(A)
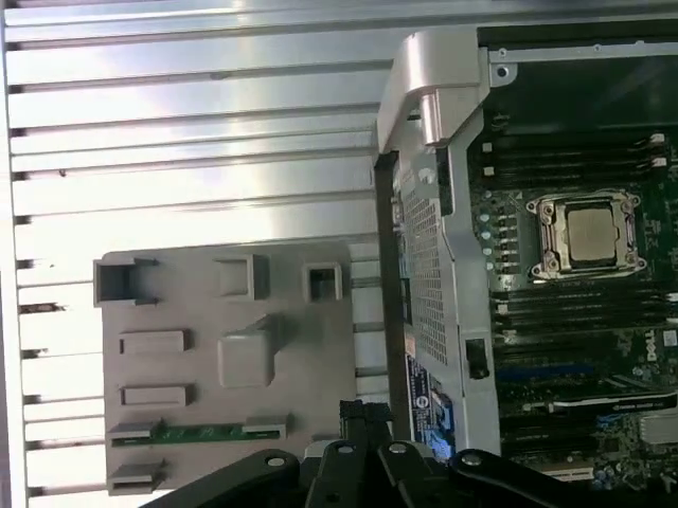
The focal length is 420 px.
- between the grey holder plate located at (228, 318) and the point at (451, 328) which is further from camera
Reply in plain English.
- The grey holder plate located at (228, 318), it's more distant.
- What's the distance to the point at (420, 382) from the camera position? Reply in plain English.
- Its depth is about 35.6 cm.
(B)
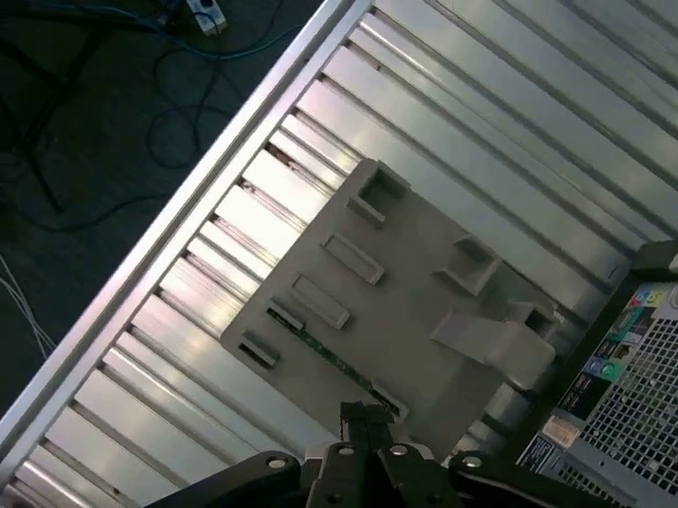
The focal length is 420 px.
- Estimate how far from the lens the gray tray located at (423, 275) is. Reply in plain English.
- Around 36.3 cm.
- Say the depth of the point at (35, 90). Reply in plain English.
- Depth: 115.7 cm.
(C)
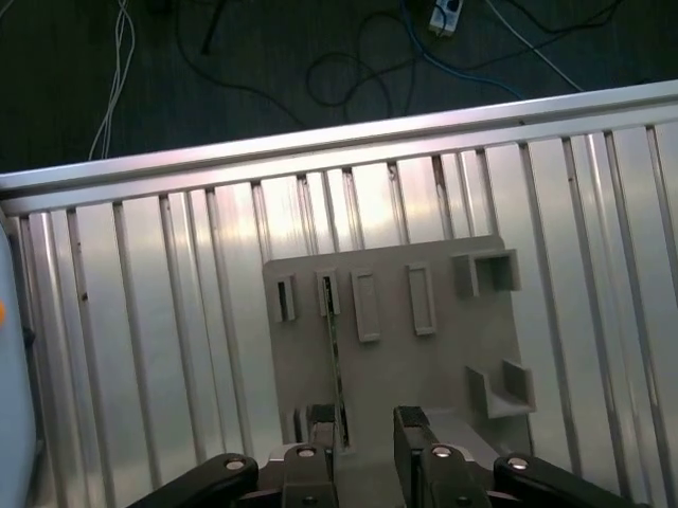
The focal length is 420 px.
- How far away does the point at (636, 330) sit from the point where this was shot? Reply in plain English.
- That's 36.8 cm.
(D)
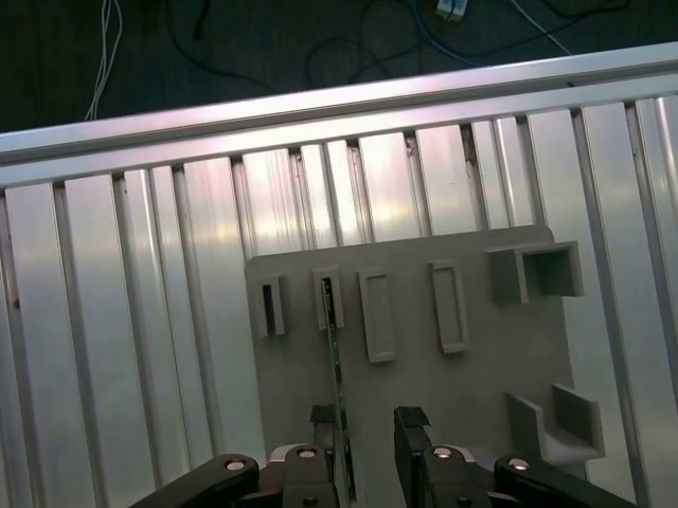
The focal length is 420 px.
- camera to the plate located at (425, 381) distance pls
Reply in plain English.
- I'd estimate 27.3 cm.
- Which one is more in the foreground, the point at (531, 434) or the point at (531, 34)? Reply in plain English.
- The point at (531, 434) sits closer.
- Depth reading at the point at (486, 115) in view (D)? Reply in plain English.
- Approximately 29.0 cm.
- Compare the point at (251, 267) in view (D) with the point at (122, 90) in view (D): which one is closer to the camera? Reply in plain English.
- The point at (251, 267) in view (D) is closest.
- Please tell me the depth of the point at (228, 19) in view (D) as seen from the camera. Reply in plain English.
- About 110.8 cm from the camera.
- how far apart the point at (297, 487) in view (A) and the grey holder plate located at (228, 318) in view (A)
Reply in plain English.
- My estimate is 27.5 cm.
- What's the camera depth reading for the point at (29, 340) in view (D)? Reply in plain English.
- Its depth is about 27.4 cm.
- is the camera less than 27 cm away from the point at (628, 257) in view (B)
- No
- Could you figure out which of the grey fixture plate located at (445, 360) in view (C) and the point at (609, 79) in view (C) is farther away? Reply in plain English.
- The more distant is the point at (609, 79) in view (C).
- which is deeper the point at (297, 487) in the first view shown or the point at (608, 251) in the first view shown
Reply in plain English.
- It would be the point at (608, 251) in the first view shown.
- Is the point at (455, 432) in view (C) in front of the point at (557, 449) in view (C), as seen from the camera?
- Yes
